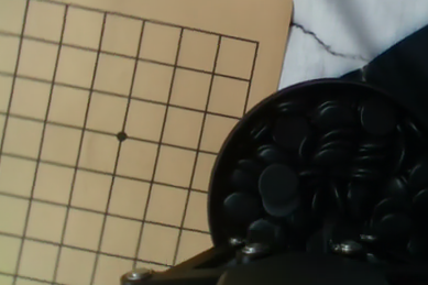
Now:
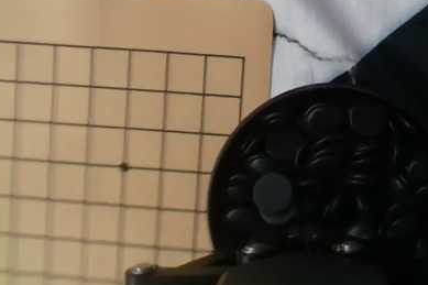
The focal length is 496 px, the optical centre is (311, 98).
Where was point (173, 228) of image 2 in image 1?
[162, 203]
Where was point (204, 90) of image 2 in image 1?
[214, 70]
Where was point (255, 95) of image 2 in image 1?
[265, 80]
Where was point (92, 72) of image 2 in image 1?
[102, 37]
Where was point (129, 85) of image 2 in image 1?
[138, 55]
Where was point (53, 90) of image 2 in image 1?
[59, 50]
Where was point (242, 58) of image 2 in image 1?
[256, 43]
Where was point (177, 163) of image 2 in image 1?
[177, 139]
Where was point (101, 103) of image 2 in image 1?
[107, 70]
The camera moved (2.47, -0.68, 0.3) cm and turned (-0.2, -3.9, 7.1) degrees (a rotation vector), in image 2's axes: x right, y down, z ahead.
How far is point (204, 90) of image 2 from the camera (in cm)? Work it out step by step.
Same point in image 1: (214, 70)
Lens distortion: small
Without the rotation = (214, 70) rotated by (0.2, 3.9, -7.1) degrees = (246, 79)
Parallax in x = 246 − 204 = 42 px
Pixels from centre = 246 − 311 = -65 px
Depth = (focal length × move right − pixels from centre × move ahead) ÷ parallax = (496 × 2.47 − (-65) × 0.3) ÷ 42 = (1225.12 − (-19.5)) ÷ 42 = 1244.62 ÷ 42 = 29.6 cm
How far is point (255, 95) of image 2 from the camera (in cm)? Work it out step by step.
Same point in image 1: (265, 80)
Lens distortion: small
Without the rotation = (265, 80) rotated by (0.2, 3.9, -7.1) degrees = (297, 82)
Parallax in x = 297 − 255 = 42 px
Pixels from centre = 297 − 311 = -14 px
Depth = (focal length × move right − pixels from centre × move ahead) ÷ parallax = (496 × 2.47 − (-14) × 0.3) ÷ 42 = (1225.12 − (-4.2)) ÷ 42 = 1229.32 ÷ 42 = 29.3 cm
